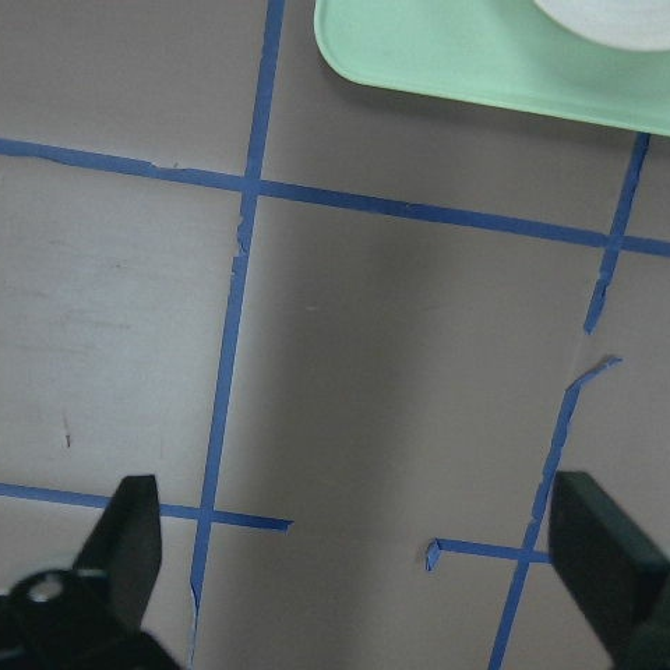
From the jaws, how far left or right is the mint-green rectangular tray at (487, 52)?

Right by 3.6 in.

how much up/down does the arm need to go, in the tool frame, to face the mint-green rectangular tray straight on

Up by 6.1 in.

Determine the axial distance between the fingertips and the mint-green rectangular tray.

10.5 in.

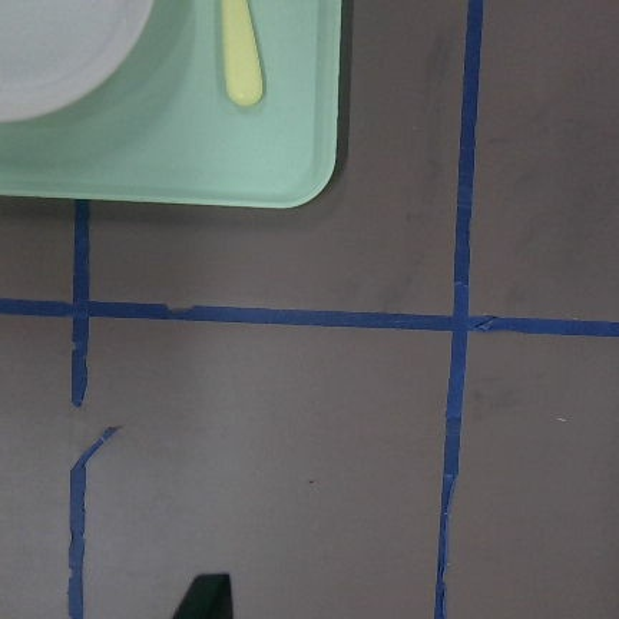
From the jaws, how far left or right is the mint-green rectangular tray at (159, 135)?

Left by 6.0 in.

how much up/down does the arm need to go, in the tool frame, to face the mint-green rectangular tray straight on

Up by 6.4 in.

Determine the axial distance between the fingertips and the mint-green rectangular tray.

10.5 in.

